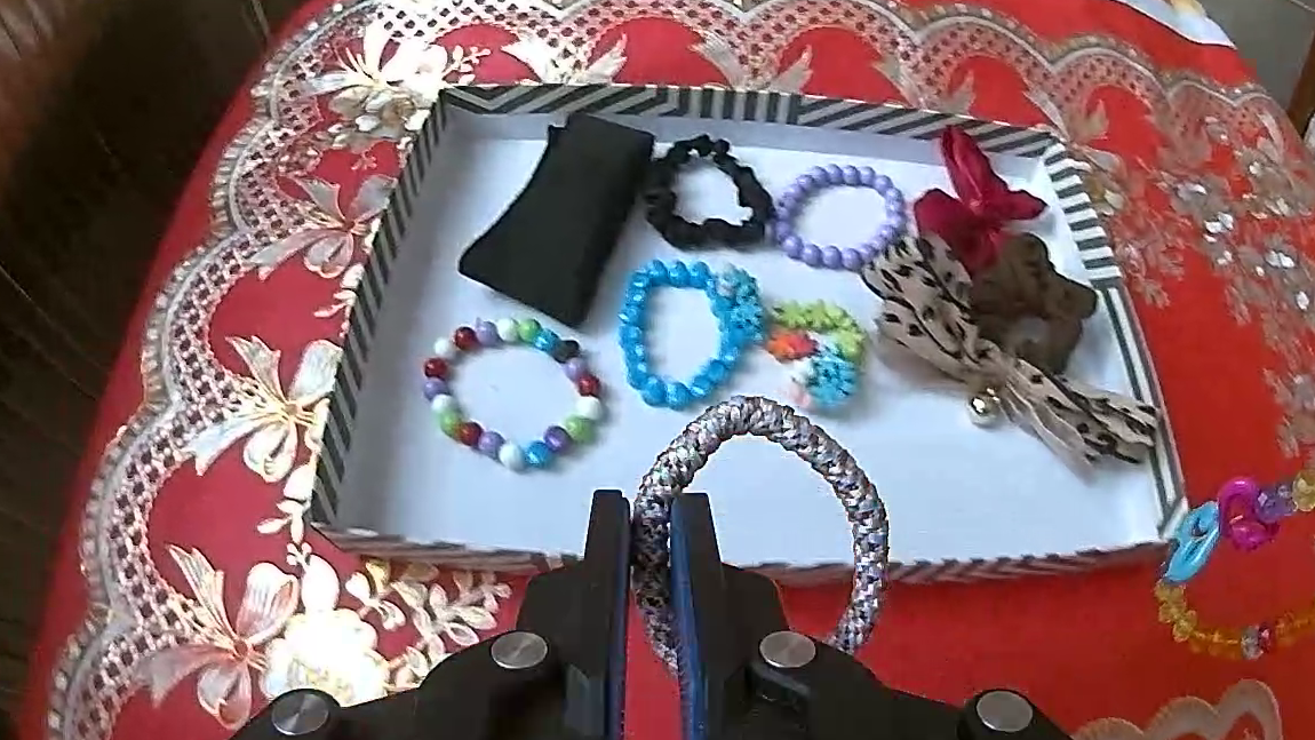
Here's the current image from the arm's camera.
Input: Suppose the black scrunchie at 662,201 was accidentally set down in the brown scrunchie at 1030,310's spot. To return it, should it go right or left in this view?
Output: left
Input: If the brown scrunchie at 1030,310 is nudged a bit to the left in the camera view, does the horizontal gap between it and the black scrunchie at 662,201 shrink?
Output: yes
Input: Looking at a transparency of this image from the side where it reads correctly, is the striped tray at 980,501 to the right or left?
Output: right
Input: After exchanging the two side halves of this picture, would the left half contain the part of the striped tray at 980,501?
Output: yes
